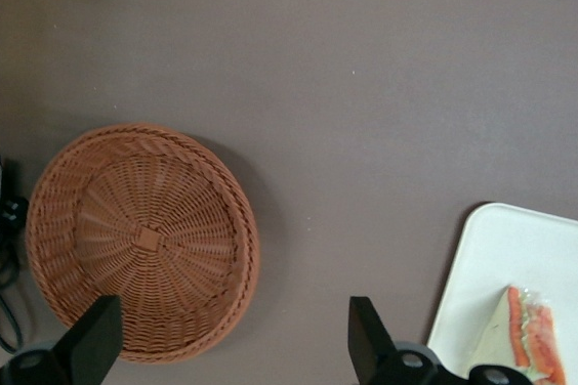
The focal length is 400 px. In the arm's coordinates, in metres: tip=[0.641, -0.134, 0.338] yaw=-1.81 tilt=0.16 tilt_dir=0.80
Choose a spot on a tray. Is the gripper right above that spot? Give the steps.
Tray: pixel (523, 262)
Going straight down, the gripper lands at: (293, 193)
Gap right in the picture ~ 0.270 m
Gap up in the picture ~ -0.079 m
Picture right, in the arm's axes = (cos(yaw), sin(yaw)) = (cos(-1.81), sin(-1.81)) = (-0.237, -0.972)
Picture up, in the arm's axes = (-sin(yaw), cos(yaw)) = (0.972, -0.237)
Move = gap right * picture right + gap up * picture up = 0.270 * (-0.237, -0.972) + (-0.079) * (0.972, -0.237) = (-0.141, -0.244) m
Goal = tip + move = (0.641, -0.134) + (-0.141, -0.244) = (0.500, -0.378) m
Length of the move = sqrt((-0.141)**2 + (-0.244)**2) = 0.282 m
Lined up (within 0.02 m)? 0.282 >= 0.02, so no
